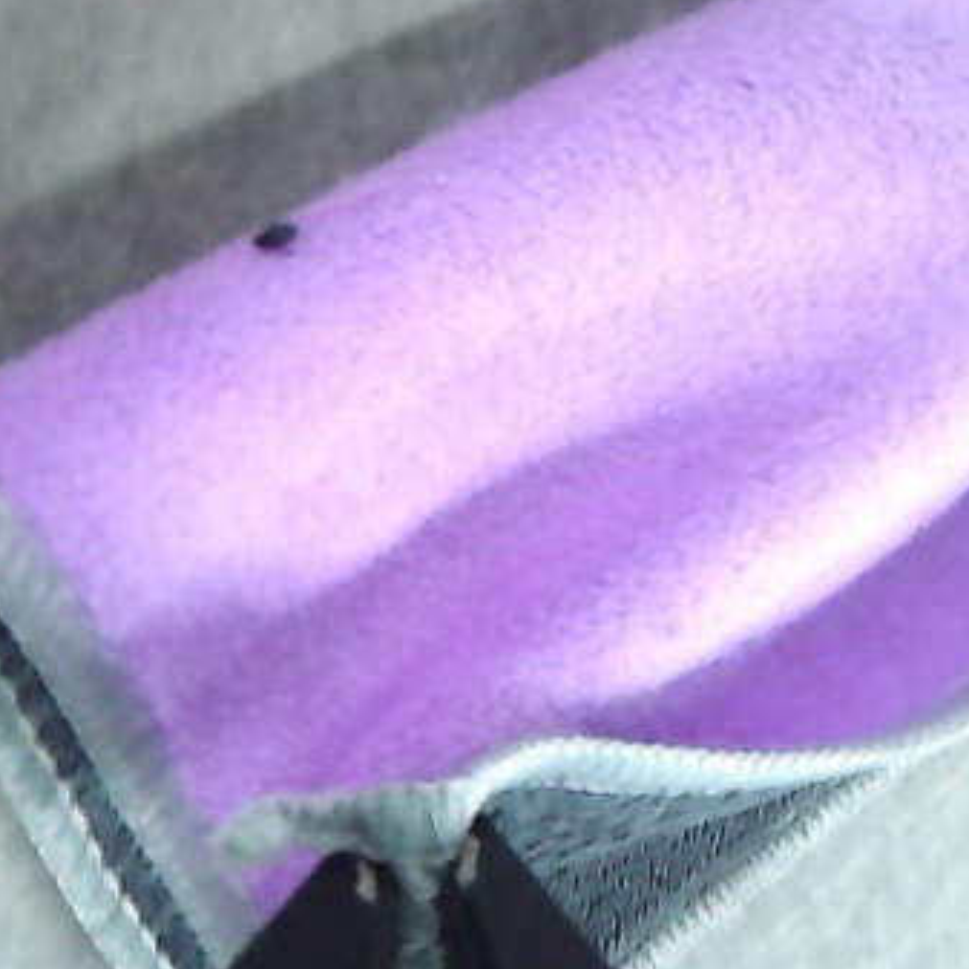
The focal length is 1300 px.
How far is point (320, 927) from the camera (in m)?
0.098
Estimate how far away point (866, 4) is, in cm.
17.0
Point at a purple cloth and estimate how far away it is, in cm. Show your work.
Position in the image: (734, 392)
Edge pixels: (569, 72), (883, 735)
Apparent size = sqrt((883 - 569)^2 + (735 - 72)^2) = 734 px
True size: about 9.7 cm
Distance from the camera = focal length * true size / apparent size = 1300 * 9.7 / 734 = 17.2 cm
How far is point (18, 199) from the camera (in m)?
0.130
